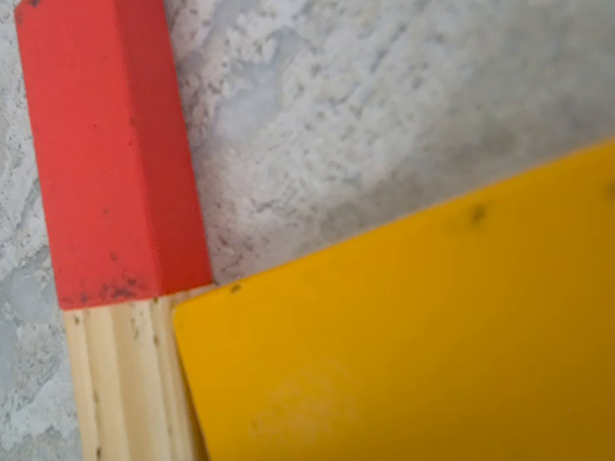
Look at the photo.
### Which is the more faraway one, the yellow block at <485, 327> or the spot at pixel <144, 32>?
The spot at pixel <144, 32>.

### Am I right that the spot at pixel <238, 212> is closer to the camera than the spot at pixel <319, 299>, or not? Reply YES or NO.
NO.

### the depth at the short natural wood block at <139, 388>?
Approximately 0.079 metres.

### Please report the distance between the lens and the spot at pixel <126, 34>.
Approximately 0.077 metres.

### Find the depth of the spot at pixel <135, 346>.
Approximately 0.079 metres.

### How far is it from the yellow block at <485, 327> over to the short natural wood block at <139, 388>?
Approximately 0.053 metres.

### The spot at pixel <406, 97> is how far from the camera?
Approximately 0.072 metres.

